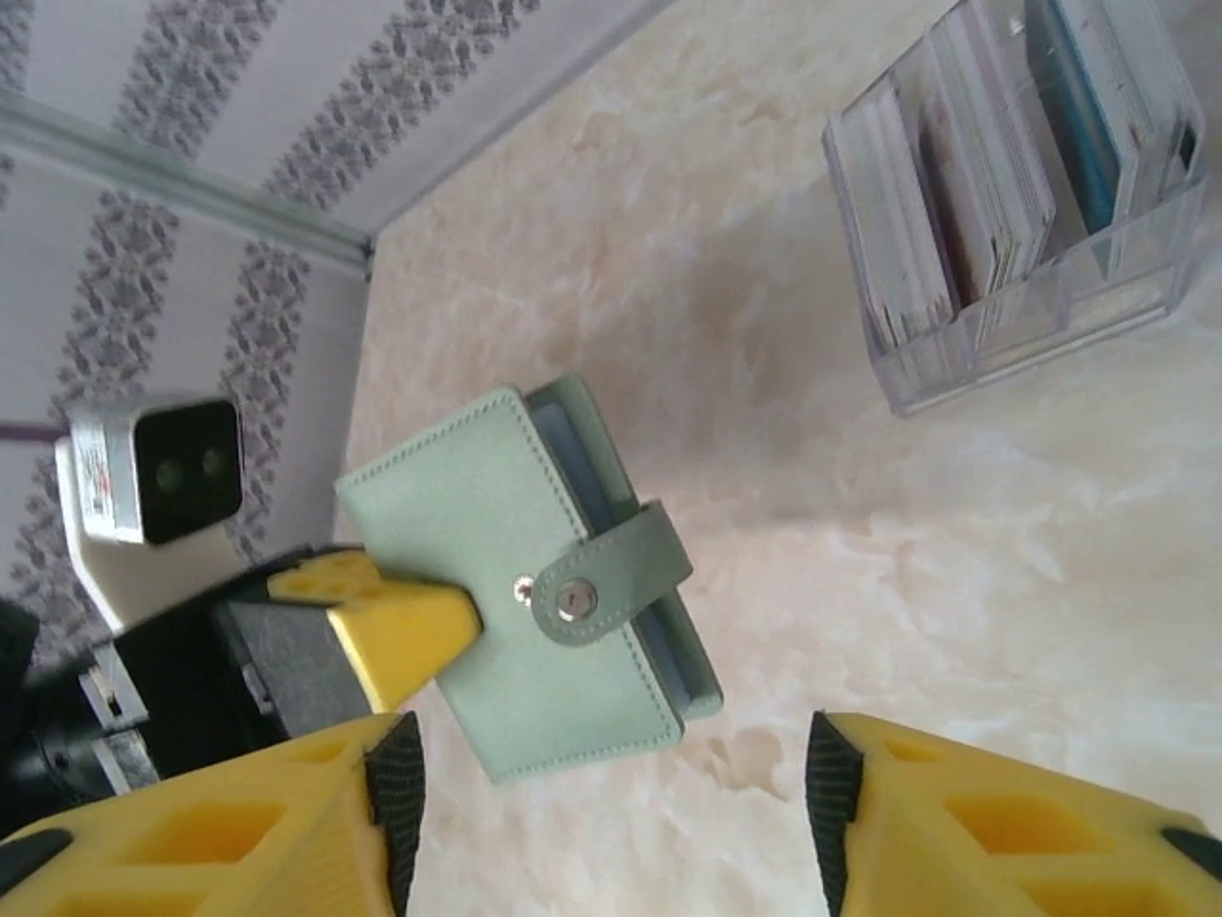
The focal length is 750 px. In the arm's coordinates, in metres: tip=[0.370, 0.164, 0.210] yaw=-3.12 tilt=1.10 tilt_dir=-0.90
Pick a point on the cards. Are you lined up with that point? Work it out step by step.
Cards: pixel (993, 172)
Going straight down, the gripper lands at: (1142, 732)
Error right in the image ≈ 0.015 m (measured parallel to the ground, though from here the point appears left of the landing spot)
Error up in the image ≈ 0.150 m
Image right, in the arm's axes = (cos(yaw), sin(yaw)) = (cos(-3.12), sin(-3.12)) = (-1.000, -0.022)
Image up, in the arm's axes = (-sin(yaw), cos(yaw)) = (0.022, -1.000)
Move = error right × image right + error up × image up = 0.015 × (-1.000, -0.022) + 0.150 × (0.022, -1.000) = (-0.012, -0.150) m
New position = tip + move = (0.370, 0.164) + (-0.012, -0.150) = (0.358, 0.014) m
Distance to move = √((-0.012)² + (-0.150)²) = 0.150 m
Lined up (within 0.02 m)? 0.150 ≥ 0.02, so no
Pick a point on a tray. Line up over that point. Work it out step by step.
Tray: pixel (917, 365)
Going straight down, the gripper lands at: (1142, 732)
Error right in the image ≈ -0.031 m
Error up in the image ≈ 0.117 m
Image right, in the arm's axes = (cos(yaw), sin(yaw)) = (cos(-3.12), sin(-3.12)) = (-1.000, -0.022)
Image up, in the arm's axes = (-sin(yaw), cos(yaw)) = (0.022, -1.000)
Move = error right × image right + error up × image up = -0.031 × (-1.000, -0.022) + 0.117 × (0.022, -1.000) = (0.034, -0.116) m
New position = tip + move = (0.370, 0.164) + (0.034, -0.116) = (0.404, 0.048) m
Distance to move = √(0.034² + (-0.116)²) = 0.121 m
Lined up before the move (within 0.02 m)? 0.121 ≥ 0.02, so no
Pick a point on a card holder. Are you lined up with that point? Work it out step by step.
Card holder: pixel (526, 583)
Going straight down, the gripper lands at: (1142, 732)
Error right in the image ≈ -0.096 m
Error up in the image ≈ 0.040 m
Image right, in the arm's axes = (cos(yaw), sin(yaw)) = (cos(-3.12), sin(-3.12)) = (-1.000, -0.022)
Image up, in the arm's axes = (-sin(yaw), cos(yaw)) = (0.022, -1.000)
Move = error right × image right + error up × image up = -0.096 × (-1.000, -0.022) + 0.040 × (0.022, -1.000) = (0.097, -0.038) m
New position = tip + move = (0.370, 0.164) + (0.097, -0.038) = (0.467, 0.126) m
Distance to move = √(0.097² + (-0.038)²) = 0.104 m
Lined up (within 0.02 m)? 0.104 ≥ 0.02, so no
